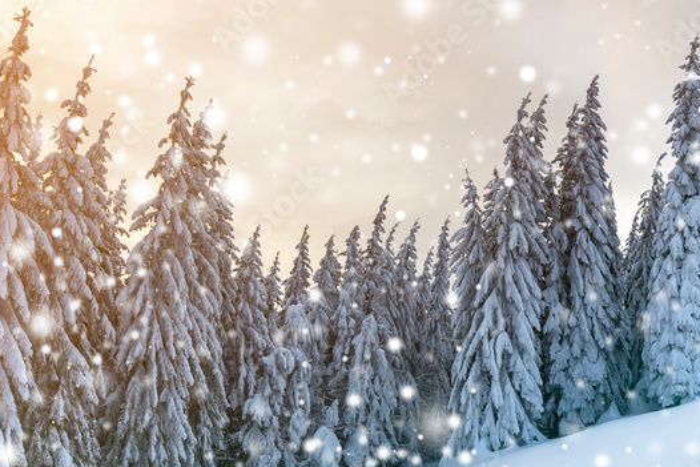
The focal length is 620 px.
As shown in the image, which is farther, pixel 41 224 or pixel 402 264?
pixel 402 264

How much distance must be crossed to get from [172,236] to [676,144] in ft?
65.5

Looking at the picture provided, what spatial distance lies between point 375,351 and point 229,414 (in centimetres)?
742

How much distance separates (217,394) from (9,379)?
24.2 ft

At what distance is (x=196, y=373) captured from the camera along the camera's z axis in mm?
20239

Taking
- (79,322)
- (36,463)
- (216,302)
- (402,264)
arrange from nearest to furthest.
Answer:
(36,463) → (79,322) → (216,302) → (402,264)

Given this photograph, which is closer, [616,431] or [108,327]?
[616,431]

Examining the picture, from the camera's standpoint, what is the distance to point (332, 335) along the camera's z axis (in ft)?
106

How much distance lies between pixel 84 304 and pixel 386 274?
1676 cm

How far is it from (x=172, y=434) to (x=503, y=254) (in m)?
13.5

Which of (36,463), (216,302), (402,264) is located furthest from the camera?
(402,264)

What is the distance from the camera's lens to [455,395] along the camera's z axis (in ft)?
79.3

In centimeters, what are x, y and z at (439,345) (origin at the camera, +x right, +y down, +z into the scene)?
(521, 652, 3571)

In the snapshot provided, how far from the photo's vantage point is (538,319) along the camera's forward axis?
2350 cm

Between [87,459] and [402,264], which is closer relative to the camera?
[87,459]

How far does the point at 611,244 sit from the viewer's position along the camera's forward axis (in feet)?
83.7

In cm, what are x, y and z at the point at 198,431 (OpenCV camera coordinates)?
(-503, 662, 2070)

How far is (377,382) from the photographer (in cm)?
2827

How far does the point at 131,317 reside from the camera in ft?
63.4

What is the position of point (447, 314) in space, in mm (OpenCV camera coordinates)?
(6025, 5034, 37926)

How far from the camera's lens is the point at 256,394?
2274cm

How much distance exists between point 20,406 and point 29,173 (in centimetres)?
623

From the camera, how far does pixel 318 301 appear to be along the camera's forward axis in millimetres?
32518
